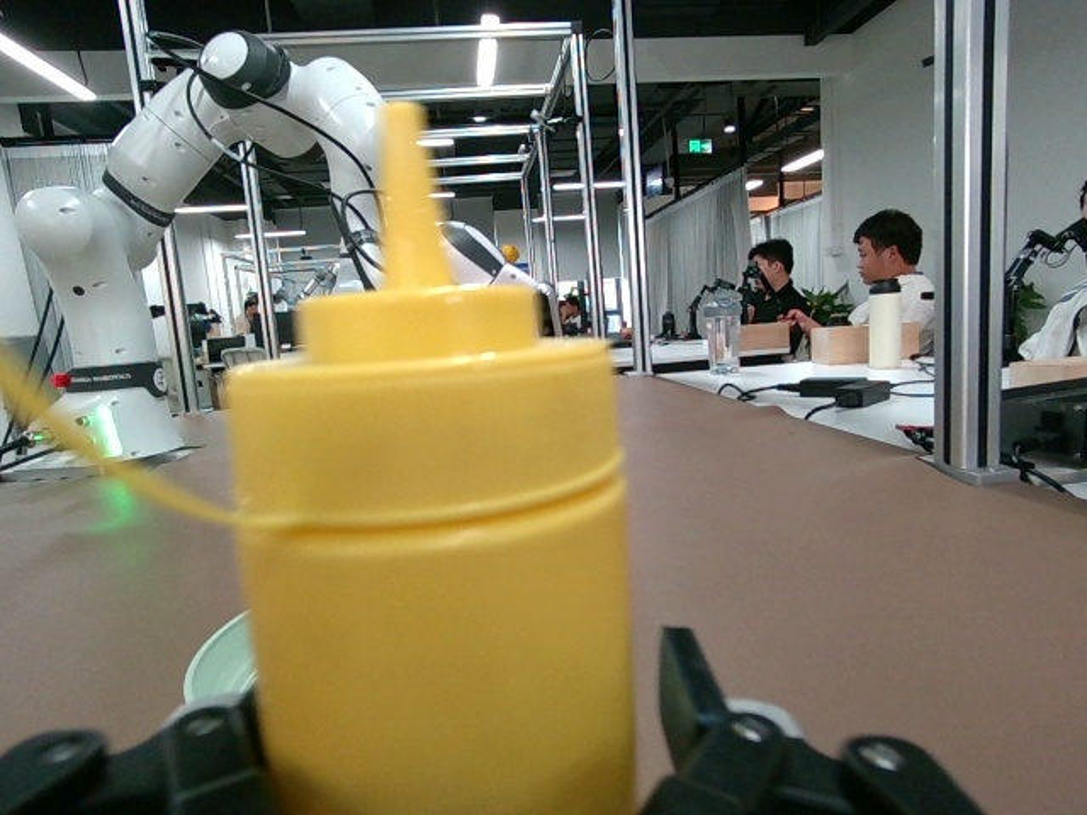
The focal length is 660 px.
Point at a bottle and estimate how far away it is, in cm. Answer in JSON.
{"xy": [433, 561], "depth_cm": 7.9}
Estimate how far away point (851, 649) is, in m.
0.315
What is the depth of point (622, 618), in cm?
10.0
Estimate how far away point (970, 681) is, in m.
0.282
